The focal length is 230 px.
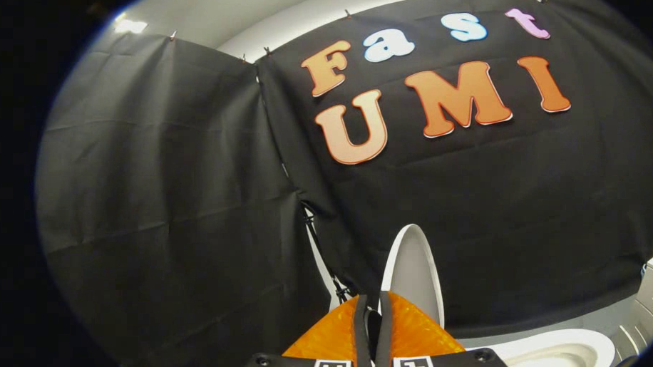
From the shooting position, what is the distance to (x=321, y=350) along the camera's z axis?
7.1 cm

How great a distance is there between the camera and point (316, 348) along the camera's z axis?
0.238ft

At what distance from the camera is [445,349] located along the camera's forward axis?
5.8cm

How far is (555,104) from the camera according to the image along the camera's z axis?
0.353 m

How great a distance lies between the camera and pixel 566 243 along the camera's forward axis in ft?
1.218

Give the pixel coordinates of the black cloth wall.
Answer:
[182, 208]

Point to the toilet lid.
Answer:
(415,271)
